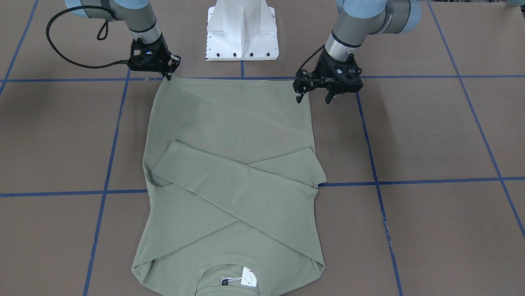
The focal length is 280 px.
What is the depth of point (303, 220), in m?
0.791
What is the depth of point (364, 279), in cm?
74.4
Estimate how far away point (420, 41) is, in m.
1.123
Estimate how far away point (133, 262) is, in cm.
73.3
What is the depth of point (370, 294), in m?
0.726
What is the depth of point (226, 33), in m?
1.046
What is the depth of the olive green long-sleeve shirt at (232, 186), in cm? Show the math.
Endpoints: (144, 186), (320, 186)
Physical size ≈ 51.0 cm
Size in pixels = 320 - 144 = 176 px
Distance = focal length · physical size / size in pixels = 280 · 51.0 / 176 = 81.1 cm
